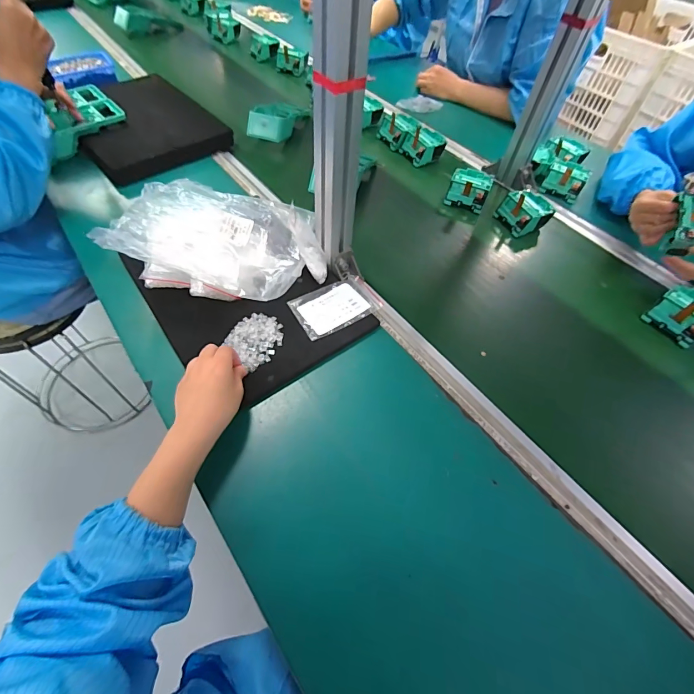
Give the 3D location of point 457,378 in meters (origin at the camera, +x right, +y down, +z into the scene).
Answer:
(0.145, 0.042, 0.481)

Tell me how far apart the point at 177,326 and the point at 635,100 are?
1.596 meters

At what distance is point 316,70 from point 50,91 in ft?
1.980

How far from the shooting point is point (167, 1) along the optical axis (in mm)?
1342

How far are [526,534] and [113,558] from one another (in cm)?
38.4

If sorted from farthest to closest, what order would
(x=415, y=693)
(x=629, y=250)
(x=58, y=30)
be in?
1. (x=58, y=30)
2. (x=629, y=250)
3. (x=415, y=693)

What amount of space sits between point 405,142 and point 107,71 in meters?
0.717

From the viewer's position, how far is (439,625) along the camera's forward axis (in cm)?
36.3

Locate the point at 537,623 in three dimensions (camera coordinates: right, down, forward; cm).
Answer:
(18.3, 26.6, 35.3)

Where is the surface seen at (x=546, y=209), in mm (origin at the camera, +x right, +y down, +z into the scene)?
(353, -243, 652)

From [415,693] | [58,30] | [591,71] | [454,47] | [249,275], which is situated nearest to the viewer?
[415,693]

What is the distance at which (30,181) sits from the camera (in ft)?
1.902

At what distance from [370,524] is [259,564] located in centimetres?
12.7

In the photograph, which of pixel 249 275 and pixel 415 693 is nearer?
pixel 415 693

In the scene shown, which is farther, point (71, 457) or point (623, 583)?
point (71, 457)

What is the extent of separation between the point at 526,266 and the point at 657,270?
0.725 feet

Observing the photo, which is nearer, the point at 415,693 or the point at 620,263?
the point at 415,693

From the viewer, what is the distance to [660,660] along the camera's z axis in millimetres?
320

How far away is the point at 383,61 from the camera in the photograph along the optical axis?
3.800 ft

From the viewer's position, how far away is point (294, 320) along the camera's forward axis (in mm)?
509

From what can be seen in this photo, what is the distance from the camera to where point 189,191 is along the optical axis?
55.0 centimetres

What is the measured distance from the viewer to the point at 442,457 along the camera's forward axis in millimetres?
419

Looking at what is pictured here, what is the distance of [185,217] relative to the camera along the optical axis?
52.6cm
